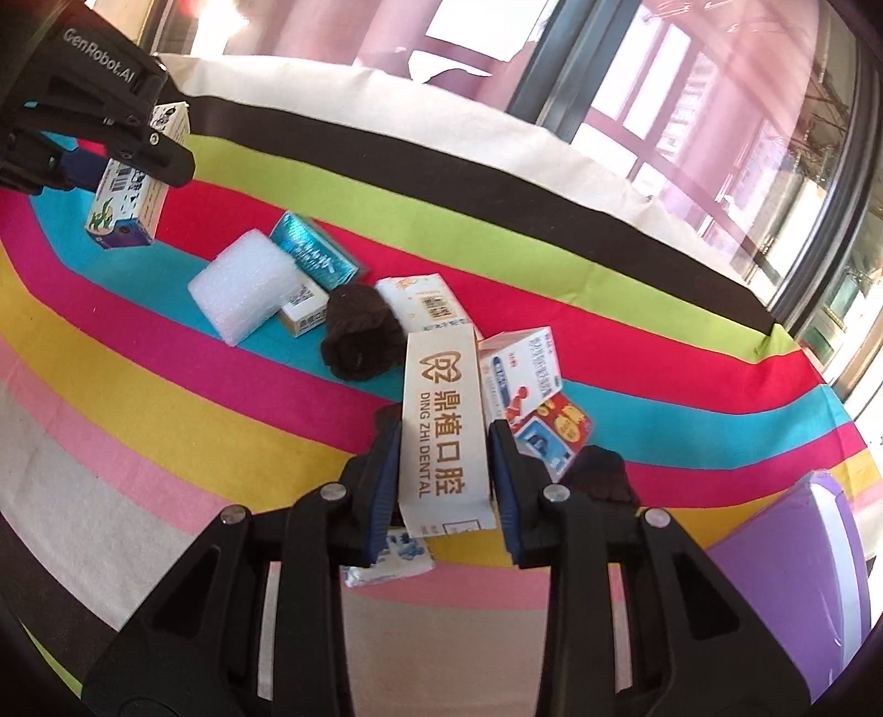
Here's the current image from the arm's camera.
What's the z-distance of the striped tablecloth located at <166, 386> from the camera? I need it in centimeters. approximately 13.1 cm
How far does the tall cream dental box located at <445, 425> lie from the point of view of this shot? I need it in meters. approximately 0.109 m
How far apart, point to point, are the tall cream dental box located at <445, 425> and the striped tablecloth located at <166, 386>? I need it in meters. approximately 0.147 m
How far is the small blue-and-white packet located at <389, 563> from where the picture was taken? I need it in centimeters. approximately 10.8 cm
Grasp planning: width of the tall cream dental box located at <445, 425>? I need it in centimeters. approximately 2.8 cm
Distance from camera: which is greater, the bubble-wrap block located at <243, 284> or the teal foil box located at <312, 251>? the teal foil box
